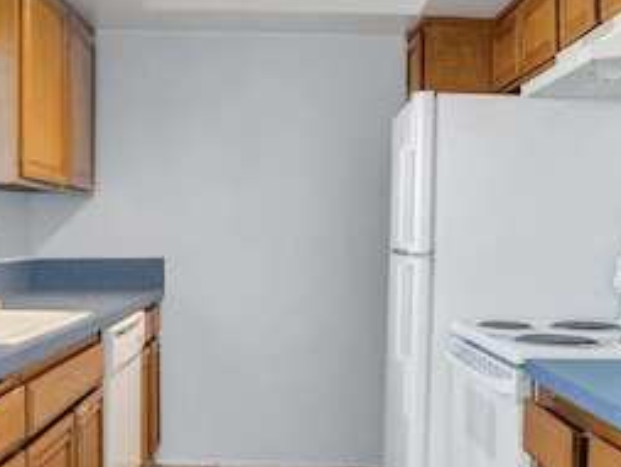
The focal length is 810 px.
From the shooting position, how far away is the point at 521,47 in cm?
331

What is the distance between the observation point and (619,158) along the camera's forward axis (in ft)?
9.33

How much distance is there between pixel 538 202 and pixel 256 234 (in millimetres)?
1702

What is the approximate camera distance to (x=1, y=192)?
366 cm

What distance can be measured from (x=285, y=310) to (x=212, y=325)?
1.27 feet

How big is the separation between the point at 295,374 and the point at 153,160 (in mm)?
1310

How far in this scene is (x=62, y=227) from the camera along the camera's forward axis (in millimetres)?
4073

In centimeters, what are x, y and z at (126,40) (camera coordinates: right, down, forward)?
(-94, -97, 414)

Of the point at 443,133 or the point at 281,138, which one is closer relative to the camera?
the point at 443,133

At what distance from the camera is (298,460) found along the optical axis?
4.14 meters

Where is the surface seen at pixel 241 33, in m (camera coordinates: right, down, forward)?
(-0.35, -1.00, 4.14)

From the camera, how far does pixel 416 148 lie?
2898 mm

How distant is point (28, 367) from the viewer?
203 cm

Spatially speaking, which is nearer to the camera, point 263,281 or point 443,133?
point 443,133

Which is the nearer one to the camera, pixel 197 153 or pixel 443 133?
pixel 443 133

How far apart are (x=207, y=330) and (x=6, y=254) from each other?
3.48ft

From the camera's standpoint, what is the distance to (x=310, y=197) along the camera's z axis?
417 centimetres

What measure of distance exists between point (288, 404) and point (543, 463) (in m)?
2.34

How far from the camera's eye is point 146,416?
3.67 m

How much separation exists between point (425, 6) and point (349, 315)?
154cm

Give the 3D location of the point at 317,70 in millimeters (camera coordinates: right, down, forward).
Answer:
(32, -820, 4162)
